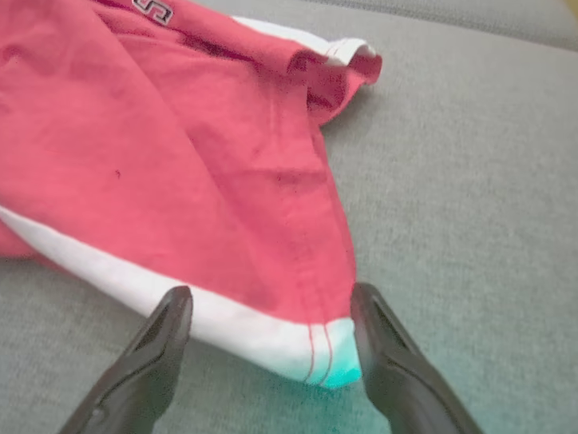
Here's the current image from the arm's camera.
Query: Where along the depth axis is pixel x=405, y=50, counting from the camera, in centimetres?
Result: 28.8
Query: Between pixel x=405, y=50 and pixel x=514, y=330, how far is it, in centimetres?
Result: 21.3
Query: Given pixel x=283, y=86 and pixel x=19, y=318, return the one farther from the camera.
Result: pixel x=283, y=86
Query: Does pixel x=155, y=382 sit beyond the 4 centimeters mark from the camera? (yes/no)
Result: Yes
Query: Would pixel x=506, y=252 be more than 20 centimeters from the camera in this shot? (yes/no)
Result: No
Query: Kindly provide the distance between pixel x=283, y=86 and pixel x=155, y=382. (in centimetres)
Result: 14.4
Query: More than 6 centimeters between the camera and pixel x=514, y=330? (yes/no)
Result: Yes
